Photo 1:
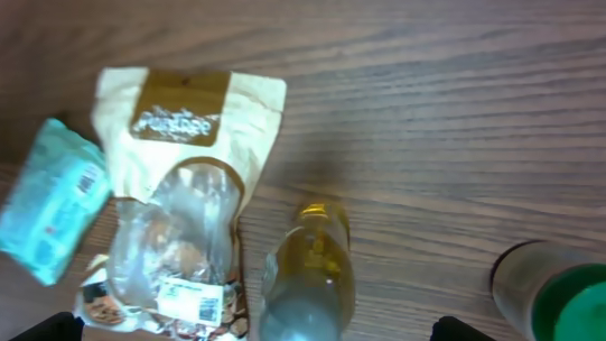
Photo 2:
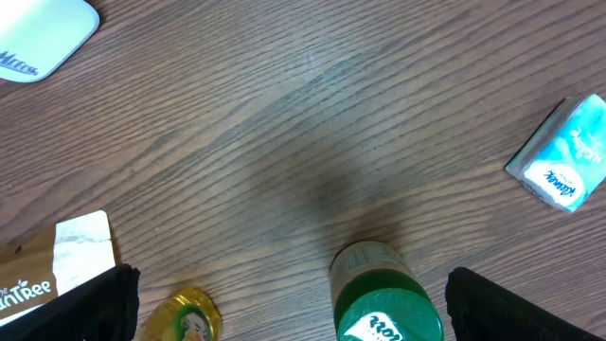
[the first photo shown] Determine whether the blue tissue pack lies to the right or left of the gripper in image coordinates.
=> left
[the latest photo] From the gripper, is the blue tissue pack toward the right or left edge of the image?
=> right
